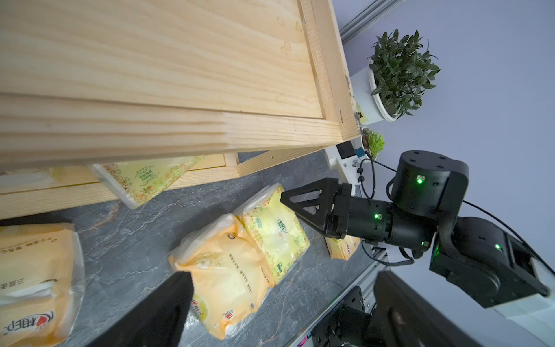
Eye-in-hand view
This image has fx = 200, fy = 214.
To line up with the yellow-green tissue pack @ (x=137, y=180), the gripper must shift left.
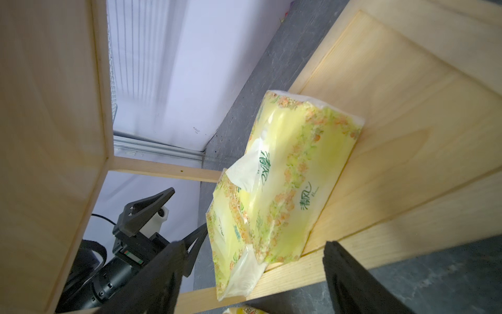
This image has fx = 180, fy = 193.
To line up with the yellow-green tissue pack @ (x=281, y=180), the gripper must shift right.
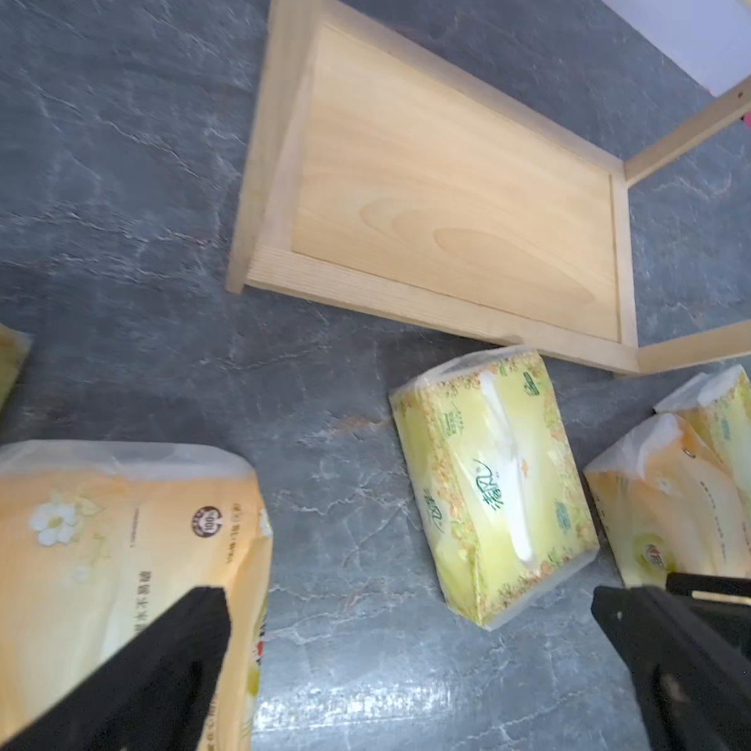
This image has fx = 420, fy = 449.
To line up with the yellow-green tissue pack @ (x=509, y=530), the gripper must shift right.
